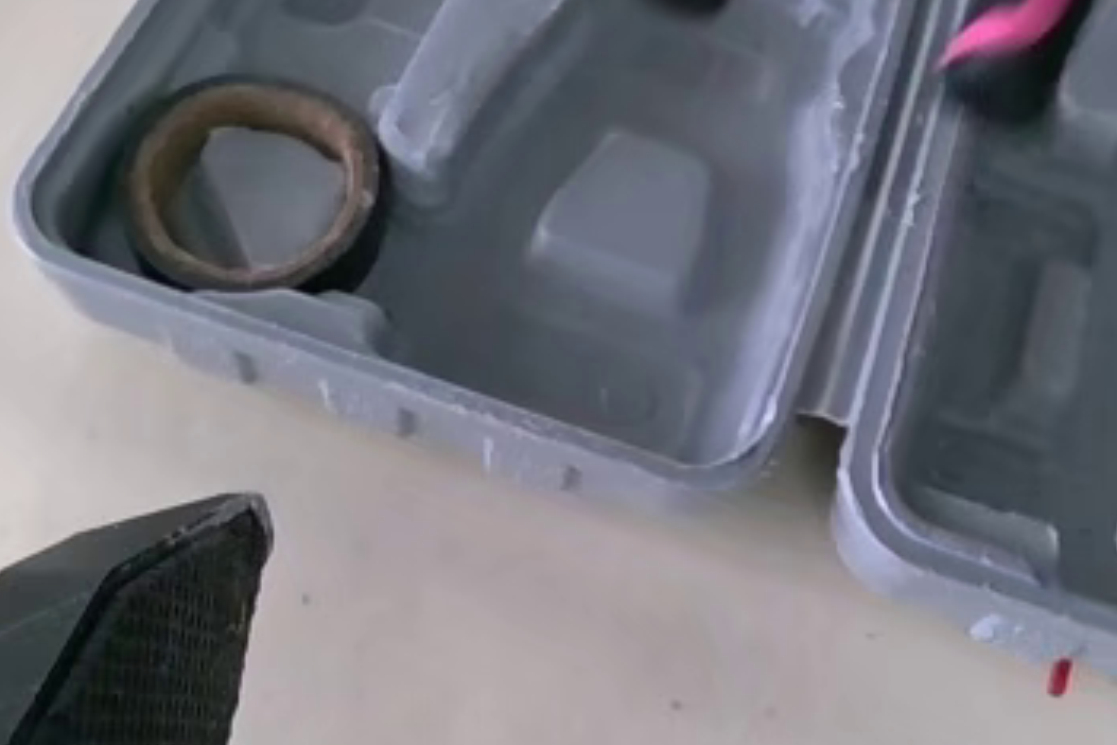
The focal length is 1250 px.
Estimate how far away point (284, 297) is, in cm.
18.5
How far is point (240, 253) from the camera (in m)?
0.196
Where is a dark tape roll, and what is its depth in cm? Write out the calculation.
Location: (160, 154)
Endpoints: (122, 184), (383, 184)
Size in pixels = 383 − 122 = 261 px
Physical size ≈ 4.0 cm
Depth = focal length × physical size ÷ size in pixels = 1250 × 4.0 ÷ 261 = 19.2 cm
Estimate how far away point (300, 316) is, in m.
0.185
